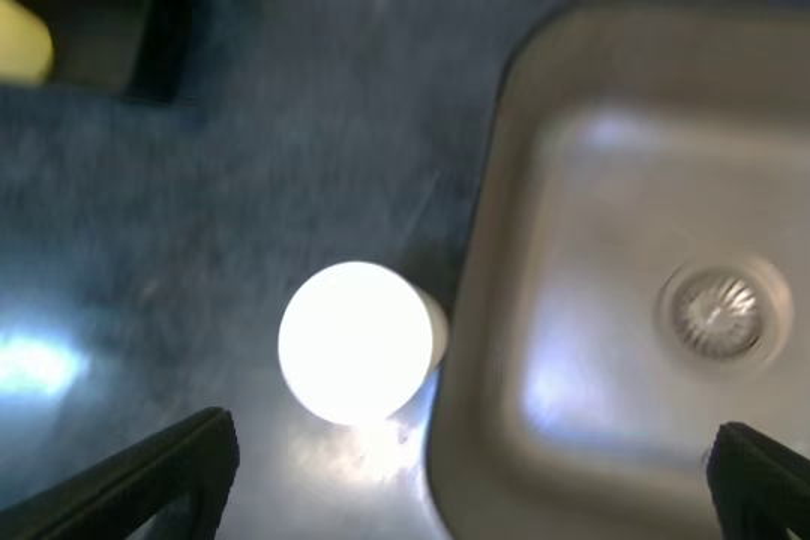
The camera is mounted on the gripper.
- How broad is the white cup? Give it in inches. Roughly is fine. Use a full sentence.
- The true width of the white cup is 3 in.
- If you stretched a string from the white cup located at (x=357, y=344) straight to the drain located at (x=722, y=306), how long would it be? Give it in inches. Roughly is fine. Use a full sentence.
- As the crow flies, the white cup to the drain is 8 in.
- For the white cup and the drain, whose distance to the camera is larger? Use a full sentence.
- Comparing the white cup with the drain, the object at greater depth is the drain.
